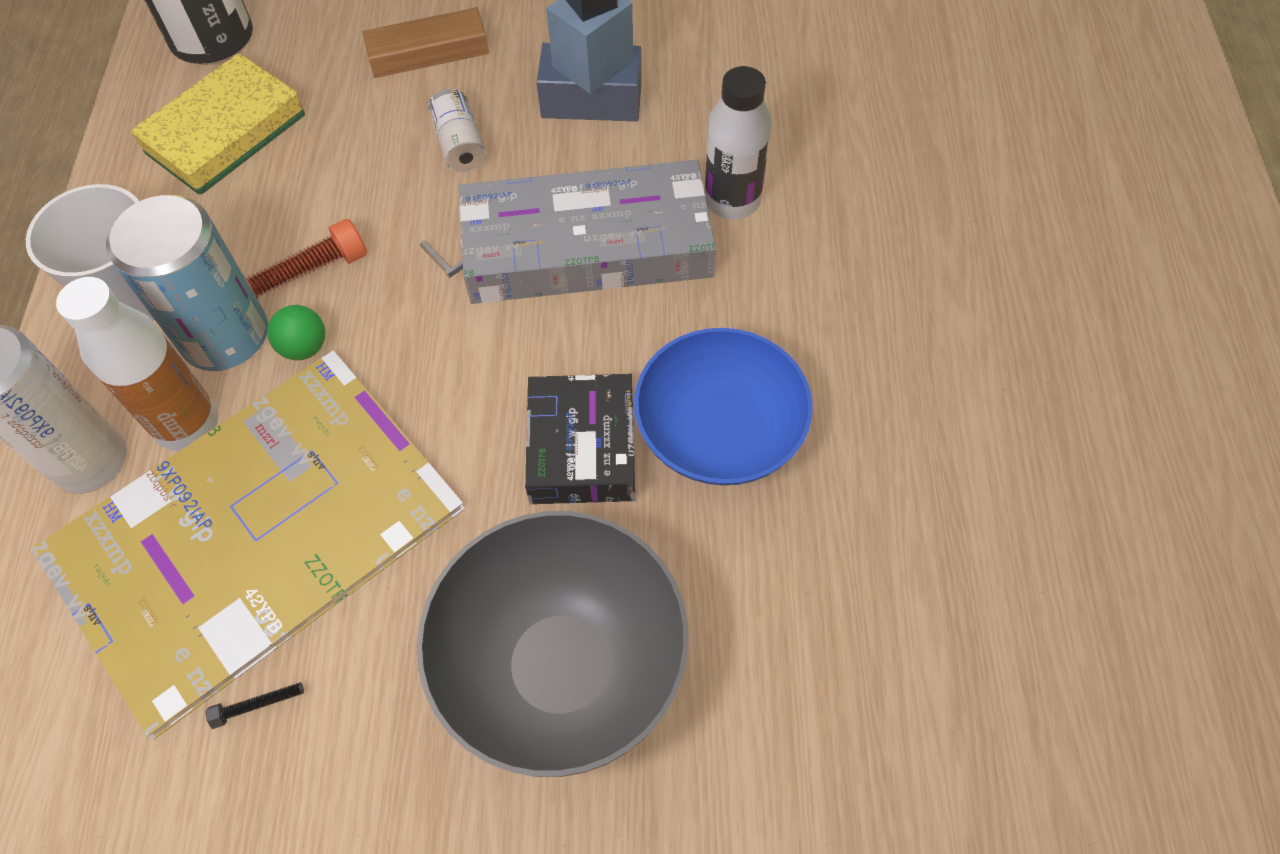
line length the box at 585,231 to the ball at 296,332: 218 millimeters.
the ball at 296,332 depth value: 732 millimeters.
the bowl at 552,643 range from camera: 657 millimeters.
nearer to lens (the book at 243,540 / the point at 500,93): The book at 243,540.
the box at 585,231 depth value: 772 millimeters.
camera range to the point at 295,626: 658 millimeters.
